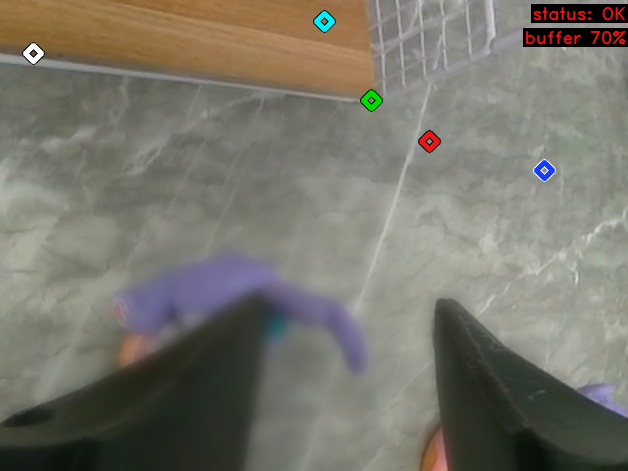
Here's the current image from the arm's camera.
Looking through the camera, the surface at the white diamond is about 7.9 in away.
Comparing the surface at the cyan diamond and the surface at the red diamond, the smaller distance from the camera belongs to the surface at the cyan diamond.
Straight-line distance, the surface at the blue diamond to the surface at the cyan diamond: 7.1 in.
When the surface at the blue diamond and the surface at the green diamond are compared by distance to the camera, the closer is the surface at the green diamond.
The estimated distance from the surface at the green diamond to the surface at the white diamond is 5.5 in.
